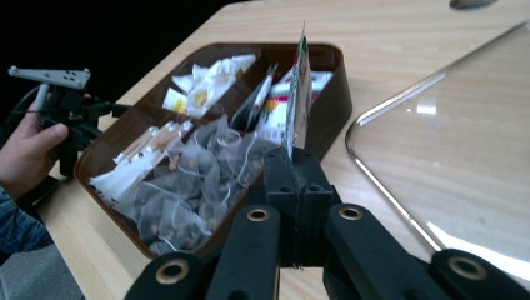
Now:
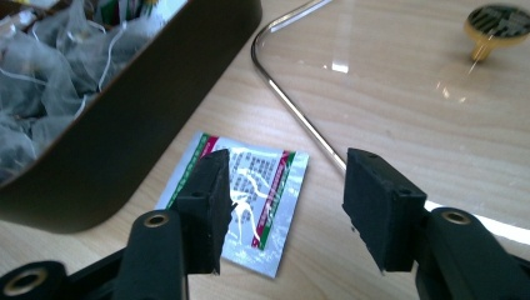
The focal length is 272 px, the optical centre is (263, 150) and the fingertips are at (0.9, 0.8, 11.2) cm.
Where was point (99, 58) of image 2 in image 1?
[237, 157]
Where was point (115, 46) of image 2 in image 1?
[250, 150]
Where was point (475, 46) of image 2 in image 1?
out of view
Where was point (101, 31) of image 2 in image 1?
[238, 136]
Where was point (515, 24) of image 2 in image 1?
out of view
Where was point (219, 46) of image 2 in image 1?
[320, 140]
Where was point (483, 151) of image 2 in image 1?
out of view
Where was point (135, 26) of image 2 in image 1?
[263, 134]
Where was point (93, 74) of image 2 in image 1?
[232, 168]
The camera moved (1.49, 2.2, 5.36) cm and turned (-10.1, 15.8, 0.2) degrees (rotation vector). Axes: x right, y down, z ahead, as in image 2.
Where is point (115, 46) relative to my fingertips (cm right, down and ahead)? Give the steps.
Match in image 1: (250, 150)
Lens distortion: small
With the camera's turn undone = (250, 150) rotated by (10.1, -15.8, -0.2) degrees = (171, 100)
Shift in x = 171 - 115 = 56 px
Pixels from centre = 171 - 263 = -92 px
Depth = (focal length × move right - pixels from centre × move ahead) / shift = (272 × 1.49 - (-92) × 5.36) / 56 = (405.28 - (-493.12)) / 56 = 898.4 / 56 = 16.0 cm
Right of the camera = (x - centre x) × depth / focal length = (115 - 263) × 16.0 / 272 = -8.7 cm
Down from the camera = (y - centre y) × depth / focal length = (46 - 150) × 16.0 / 272 = -6.1 cm
Offset = (right, down, depth) - fingertips = (-8.7, -6.1, 16.0) - (0.9, 0.8, 11.2) = (-9.6, -6.9, 4.8) cm
Between the fingers? no
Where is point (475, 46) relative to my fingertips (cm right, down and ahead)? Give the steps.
Match in image 1: out of view, so can't triangulate
Depth by eye ≈ 17.5 cm
Right of the camera ≈ 13.8 cm
Down from the camera ≈ -6.8 cm
Offset = (right, down, depth) - fingertips = (13.8, -6.8, 17.5) - (0.9, 0.8, 11.2) = (12.9, -7.6, 6.3) cm
Between the fingers? no
